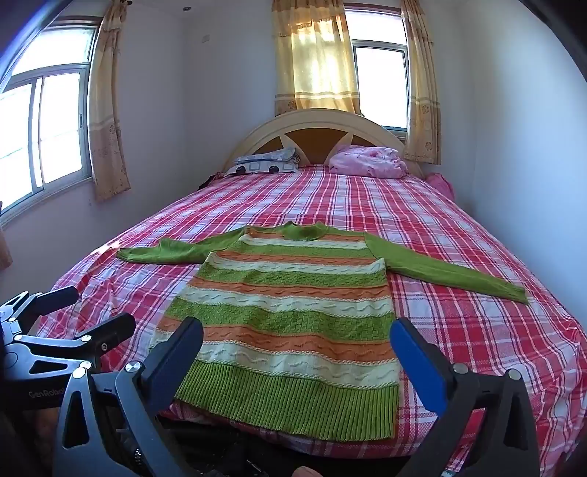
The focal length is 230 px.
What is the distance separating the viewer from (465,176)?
1.641 m

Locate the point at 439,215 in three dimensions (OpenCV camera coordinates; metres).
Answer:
(0.563, -0.144, 0.741)

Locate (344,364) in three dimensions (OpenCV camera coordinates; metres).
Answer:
(0.065, 0.149, 0.265)

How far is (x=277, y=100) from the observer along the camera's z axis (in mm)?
1702

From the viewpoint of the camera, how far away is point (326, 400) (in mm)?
223

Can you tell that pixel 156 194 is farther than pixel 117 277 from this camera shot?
Yes

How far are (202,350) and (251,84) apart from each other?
2266 millimetres

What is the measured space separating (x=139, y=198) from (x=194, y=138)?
938 millimetres

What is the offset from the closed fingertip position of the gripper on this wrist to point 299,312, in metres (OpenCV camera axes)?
(0.005, 0.057, 0.213)

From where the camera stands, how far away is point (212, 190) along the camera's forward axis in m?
1.289

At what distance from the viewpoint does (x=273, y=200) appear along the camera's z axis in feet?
3.238

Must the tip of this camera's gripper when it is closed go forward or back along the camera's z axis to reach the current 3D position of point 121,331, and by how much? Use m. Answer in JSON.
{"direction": "back", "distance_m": 0.022}

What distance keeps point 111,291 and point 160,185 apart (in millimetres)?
1745

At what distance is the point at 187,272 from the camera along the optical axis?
484mm

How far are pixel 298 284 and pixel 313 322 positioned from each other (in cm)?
10.1

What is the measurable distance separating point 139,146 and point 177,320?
188.2 cm

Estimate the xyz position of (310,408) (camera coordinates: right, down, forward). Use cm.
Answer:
(1.8, 18.1, 21.4)

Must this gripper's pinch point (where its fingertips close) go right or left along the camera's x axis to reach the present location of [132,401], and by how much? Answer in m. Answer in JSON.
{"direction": "left", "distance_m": 0.052}

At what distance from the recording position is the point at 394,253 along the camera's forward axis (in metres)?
0.499

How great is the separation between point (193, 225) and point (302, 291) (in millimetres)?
561

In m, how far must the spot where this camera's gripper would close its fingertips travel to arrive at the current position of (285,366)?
0.174

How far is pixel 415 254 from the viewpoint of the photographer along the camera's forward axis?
19.34 inches

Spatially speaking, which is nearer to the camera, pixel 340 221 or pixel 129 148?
pixel 340 221

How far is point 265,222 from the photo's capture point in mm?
732

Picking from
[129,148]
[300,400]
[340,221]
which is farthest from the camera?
[129,148]

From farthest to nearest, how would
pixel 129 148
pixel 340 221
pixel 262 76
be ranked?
pixel 262 76
pixel 129 148
pixel 340 221

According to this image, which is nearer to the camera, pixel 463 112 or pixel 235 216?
pixel 235 216
